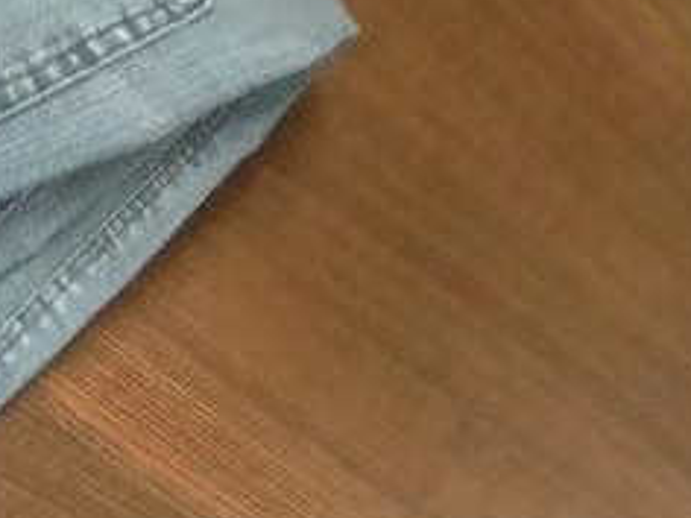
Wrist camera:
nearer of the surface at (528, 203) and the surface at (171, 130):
the surface at (171, 130)
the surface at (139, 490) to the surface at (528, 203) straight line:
237 mm
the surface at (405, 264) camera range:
434 mm
